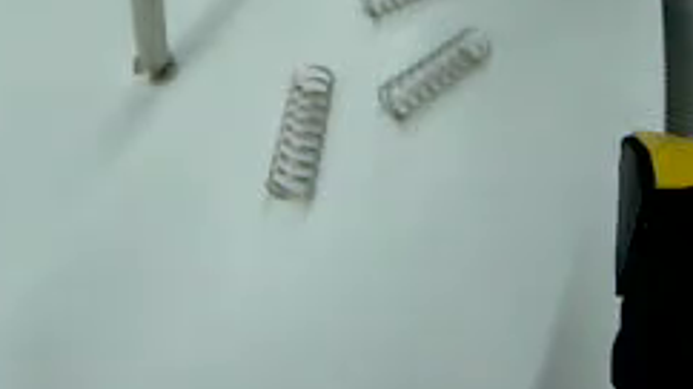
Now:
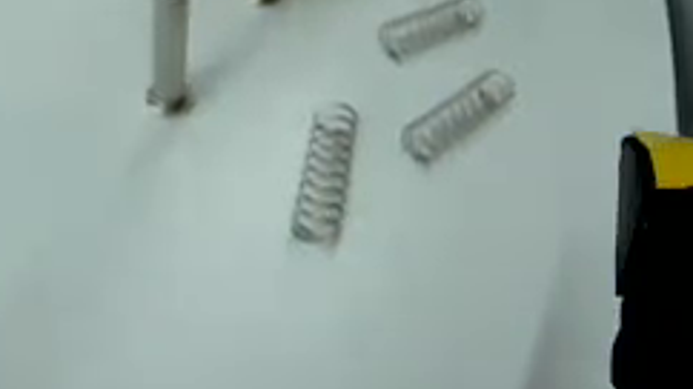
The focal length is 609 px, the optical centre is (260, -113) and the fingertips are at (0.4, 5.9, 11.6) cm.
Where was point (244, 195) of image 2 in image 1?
[225, 162]
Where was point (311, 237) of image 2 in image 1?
[286, 195]
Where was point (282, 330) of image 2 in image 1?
[258, 288]
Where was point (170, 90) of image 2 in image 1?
[154, 59]
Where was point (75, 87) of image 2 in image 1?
[65, 63]
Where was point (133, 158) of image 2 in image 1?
[117, 130]
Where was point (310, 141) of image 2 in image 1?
[288, 102]
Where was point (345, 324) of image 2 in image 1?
[320, 281]
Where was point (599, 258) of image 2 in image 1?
[600, 250]
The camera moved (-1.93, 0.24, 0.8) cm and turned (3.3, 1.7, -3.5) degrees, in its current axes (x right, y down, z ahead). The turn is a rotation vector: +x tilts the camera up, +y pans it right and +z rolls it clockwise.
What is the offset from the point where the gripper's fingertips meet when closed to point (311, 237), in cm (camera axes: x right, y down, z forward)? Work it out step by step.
Same point in image 1: (286, 195)
Lens distortion: too large to triangulate
Depth ≈ 16.9 cm
Right of the camera ≈ 1.6 cm
Down from the camera ≈ 11.1 cm
From the fingertips = (right, down, depth) − fingertips = (1.6, 11.1, 16.9) − (0.4, 5.9, 11.6) = (1.2, 5.2, 5.3) cm
Would the fingertips close on that exact spot? no
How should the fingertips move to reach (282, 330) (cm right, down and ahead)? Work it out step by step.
Same point in image 1: (258, 288)
Lens distortion: too large to triangulate
Depth ≈ 13.9 cm
Right of the camera ≈ 0.6 cm
Down from the camera ≈ 12.6 cm
From the fingertips = (right, down, depth) − fingertips = (0.6, 12.6, 13.9) − (0.4, 5.9, 11.6) = (0.2, 6.7, 2.3) cm
Would the fingertips close on that exact spot? no
